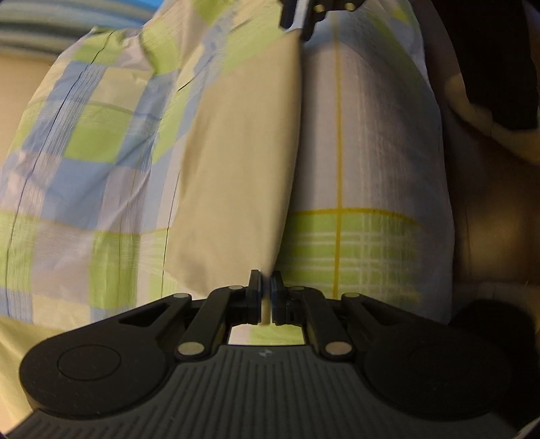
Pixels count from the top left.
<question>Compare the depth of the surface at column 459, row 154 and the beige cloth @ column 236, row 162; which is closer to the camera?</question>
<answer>the beige cloth @ column 236, row 162</answer>
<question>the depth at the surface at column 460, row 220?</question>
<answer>13.6 in</answer>
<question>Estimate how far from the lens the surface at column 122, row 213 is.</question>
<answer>19.3 in</answer>
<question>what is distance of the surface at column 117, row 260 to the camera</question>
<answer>18.3 in</answer>
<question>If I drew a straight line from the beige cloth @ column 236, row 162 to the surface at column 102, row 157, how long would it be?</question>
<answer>18.2 in</answer>
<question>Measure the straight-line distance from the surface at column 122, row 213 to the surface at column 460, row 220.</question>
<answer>26.4 in</answer>
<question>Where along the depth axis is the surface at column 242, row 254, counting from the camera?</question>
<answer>6.9 in</answer>
